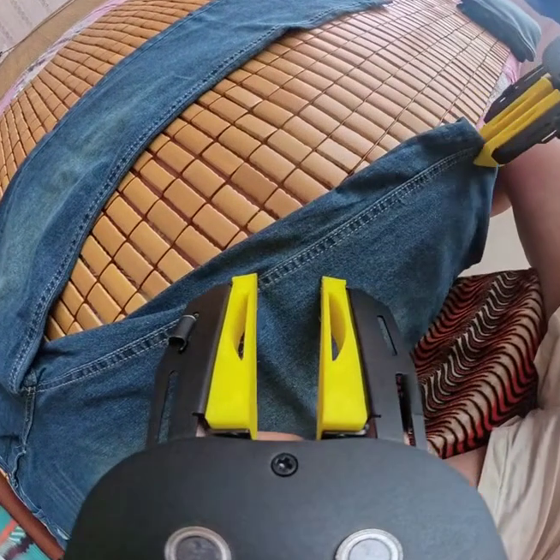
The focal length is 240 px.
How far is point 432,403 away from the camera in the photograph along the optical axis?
269 mm

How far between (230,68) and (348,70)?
0.15 metres

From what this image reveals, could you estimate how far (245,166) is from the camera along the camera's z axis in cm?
21.1

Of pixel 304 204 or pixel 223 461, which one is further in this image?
pixel 304 204

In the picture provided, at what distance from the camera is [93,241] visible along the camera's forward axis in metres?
0.21

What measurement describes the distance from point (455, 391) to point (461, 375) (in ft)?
0.08

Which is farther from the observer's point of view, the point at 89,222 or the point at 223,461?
the point at 89,222

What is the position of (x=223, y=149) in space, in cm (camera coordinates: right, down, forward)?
(-5.7, -12.7, 21.4)

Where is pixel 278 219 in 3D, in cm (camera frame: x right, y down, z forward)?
(-0.1, -5.2, 20.3)

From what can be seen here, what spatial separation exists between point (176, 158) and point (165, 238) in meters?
0.08

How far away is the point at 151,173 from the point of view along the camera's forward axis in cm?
21.3

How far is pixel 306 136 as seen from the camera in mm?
213

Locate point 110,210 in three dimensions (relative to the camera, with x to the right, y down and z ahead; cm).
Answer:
(-17.7, -7.1, 21.0)

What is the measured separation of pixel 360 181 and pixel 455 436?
308 mm

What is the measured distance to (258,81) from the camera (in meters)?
0.23

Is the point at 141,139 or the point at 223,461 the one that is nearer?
the point at 223,461

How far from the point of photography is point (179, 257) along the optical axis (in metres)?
0.20

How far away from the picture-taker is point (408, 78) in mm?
222

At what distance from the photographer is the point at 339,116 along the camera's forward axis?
21.6 cm

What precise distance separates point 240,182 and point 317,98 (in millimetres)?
136

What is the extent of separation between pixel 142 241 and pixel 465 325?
0.45 metres
